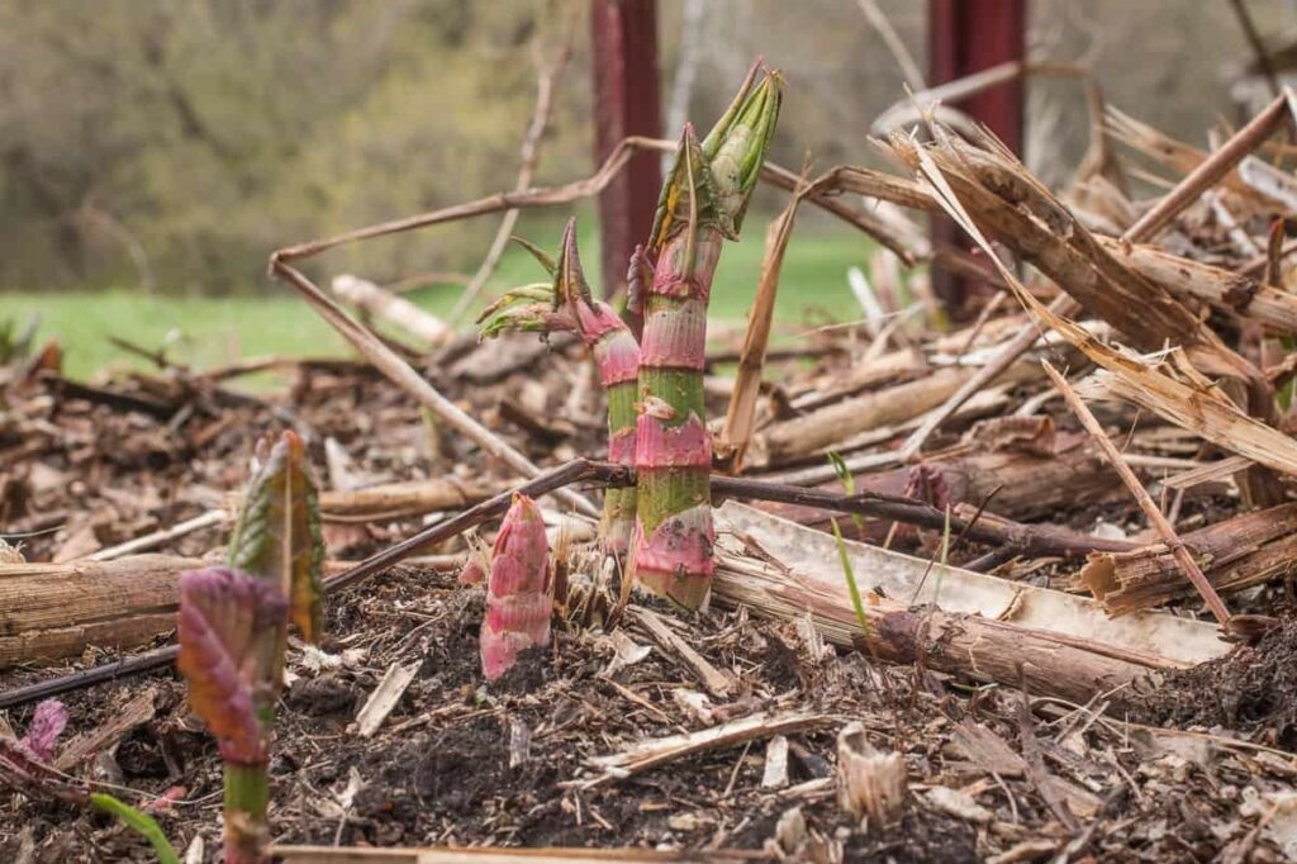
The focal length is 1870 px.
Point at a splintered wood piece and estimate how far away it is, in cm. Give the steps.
Position in the image: (955, 590)
Endpoints: (721, 536), (1224, 653)
Size in pixels = sqrt((1224 - 721)^2 + (653 - 536)^2) = 516 px
Actual size ≈ 14.7 cm
Depth = focal length * actual size / size in pixels = 1870 * 14.7 / 516 = 53.3 cm
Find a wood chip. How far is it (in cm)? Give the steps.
Position in the image: (703, 743)
Endpoints: (574, 784), (830, 716)
Size in pixels = sqrt((830 - 574)^2 + (784 - 716)^2) = 265 px
Actual size ≈ 6.3 cm
Depth = focal length * actual size / size in pixels = 1870 * 6.3 / 265 = 44.5 cm
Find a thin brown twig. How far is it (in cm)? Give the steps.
Position in the image: (583, 194)
Endpoints: (271, 256), (878, 219)
Size in pixels = sqrt((878 - 271)^2 + (256 - 219)^2) = 608 px
Actual size ≈ 19.9 cm
Depth = focal length * actual size / size in pixels = 1870 * 19.9 / 608 = 61.2 cm
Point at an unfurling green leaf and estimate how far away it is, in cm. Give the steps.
Position in the image: (283, 531)
Endpoints: (275, 442), (307, 640)
Size in pixels = sqrt((307 - 275)^2 + (640 - 442)^2) = 201 px
Actual size ≈ 4.2 cm
Depth = focal length * actual size / size in pixels = 1870 * 4.2 / 201 = 39.1 cm
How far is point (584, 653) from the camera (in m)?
0.482
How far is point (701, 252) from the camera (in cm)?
47.9
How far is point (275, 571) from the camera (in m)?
0.394
